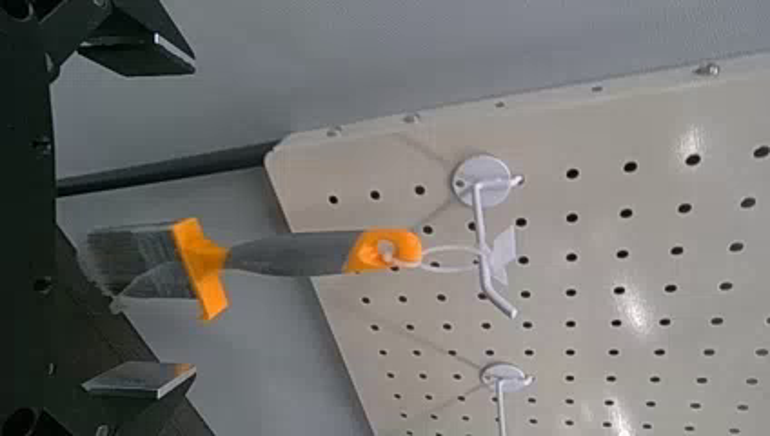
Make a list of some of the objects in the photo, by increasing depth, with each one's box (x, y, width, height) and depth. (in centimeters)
1. white metal hook: [472, 176, 51, 142], 16.1 cm
2. white pegboard: [267, 58, 503, 378], 22.2 cm
3. white metal hook: [481, 363, 53, 73], 31.0 cm

